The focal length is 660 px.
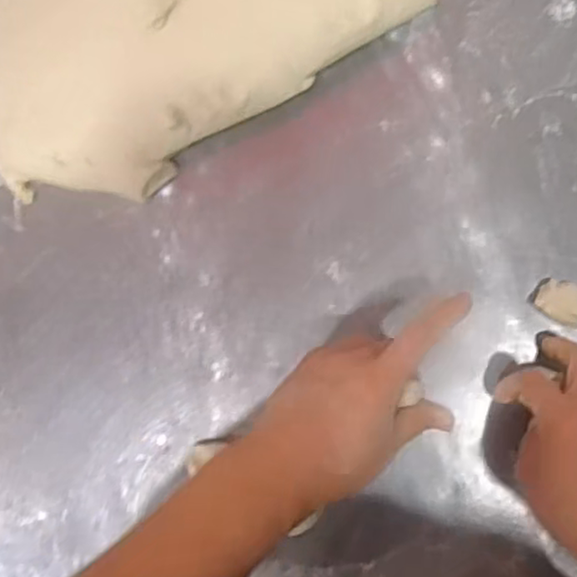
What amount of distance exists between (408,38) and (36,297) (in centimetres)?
34.0

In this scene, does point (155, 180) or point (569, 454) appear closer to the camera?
point (569, 454)

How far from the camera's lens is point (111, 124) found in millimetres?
485

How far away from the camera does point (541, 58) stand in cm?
47.7

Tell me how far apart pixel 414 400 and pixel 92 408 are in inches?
9.70

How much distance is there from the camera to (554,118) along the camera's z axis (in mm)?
473

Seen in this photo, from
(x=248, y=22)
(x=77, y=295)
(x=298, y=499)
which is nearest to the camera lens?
(x=298, y=499)

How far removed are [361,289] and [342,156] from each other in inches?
3.95

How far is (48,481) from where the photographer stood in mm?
509

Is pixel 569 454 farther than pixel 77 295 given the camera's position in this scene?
No

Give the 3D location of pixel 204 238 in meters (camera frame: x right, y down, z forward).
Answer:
(-0.060, -0.038, 0.506)

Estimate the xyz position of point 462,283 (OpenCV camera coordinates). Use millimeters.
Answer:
(129, -3, 477)

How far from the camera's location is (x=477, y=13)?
0.487m

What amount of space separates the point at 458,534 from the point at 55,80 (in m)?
0.429

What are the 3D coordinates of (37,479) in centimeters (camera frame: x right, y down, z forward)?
(-17.6, 13.7, 51.0)

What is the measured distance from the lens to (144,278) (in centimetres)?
51.2

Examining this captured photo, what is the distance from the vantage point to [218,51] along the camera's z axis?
46.4cm

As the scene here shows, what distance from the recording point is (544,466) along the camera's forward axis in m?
0.380

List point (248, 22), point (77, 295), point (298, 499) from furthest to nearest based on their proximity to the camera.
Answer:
point (77, 295) → point (248, 22) → point (298, 499)

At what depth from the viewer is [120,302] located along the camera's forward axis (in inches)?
20.30

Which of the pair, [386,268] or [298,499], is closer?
[298,499]

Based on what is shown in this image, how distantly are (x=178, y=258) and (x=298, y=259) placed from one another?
0.294ft

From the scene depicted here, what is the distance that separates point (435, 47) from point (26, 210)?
33.0 cm
